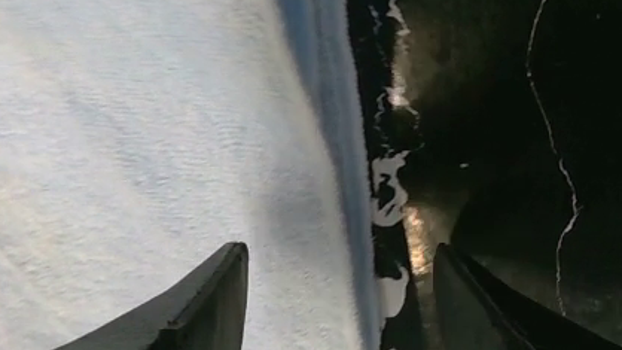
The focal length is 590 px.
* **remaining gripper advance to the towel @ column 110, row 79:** 4.4 centimeters
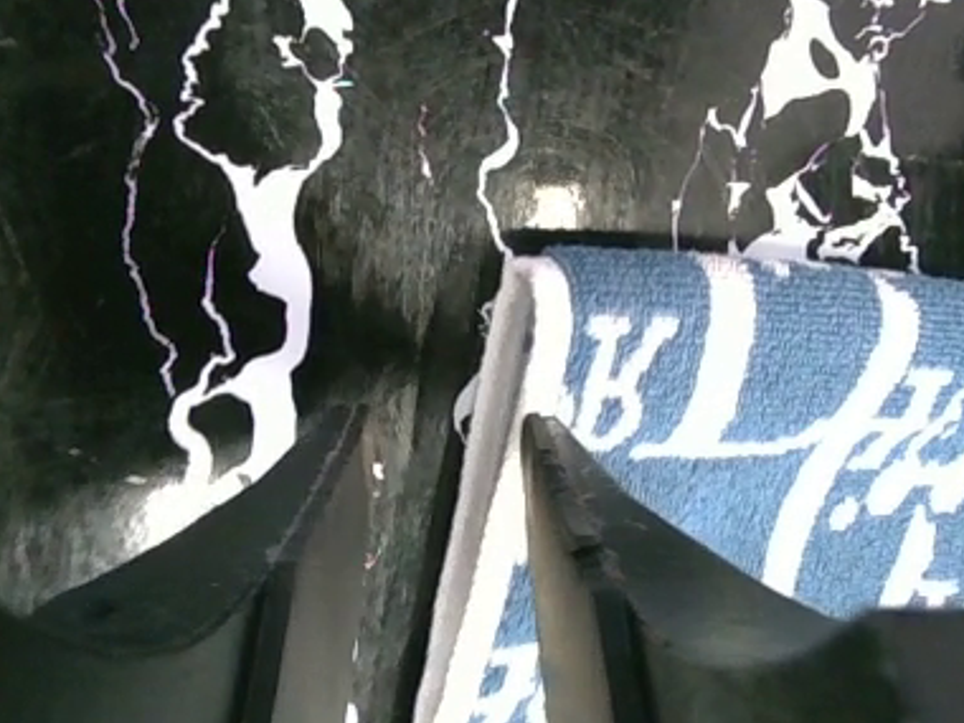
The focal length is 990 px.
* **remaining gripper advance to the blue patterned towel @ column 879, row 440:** 2.5 centimeters
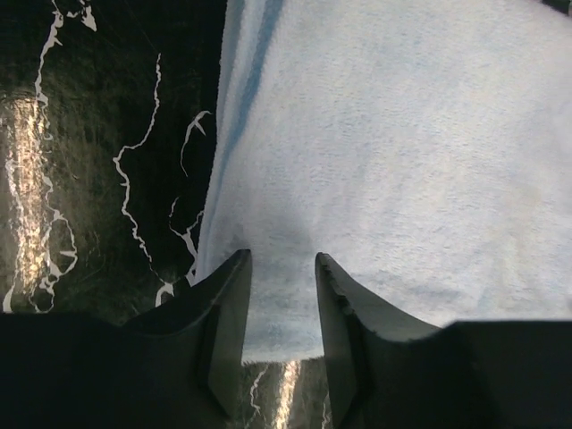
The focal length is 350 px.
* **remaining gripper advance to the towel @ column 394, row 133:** 6.1 centimeters
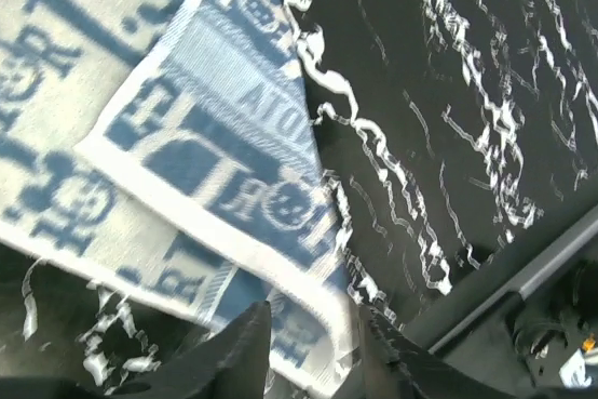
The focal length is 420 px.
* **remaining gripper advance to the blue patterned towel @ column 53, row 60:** 12.9 centimeters
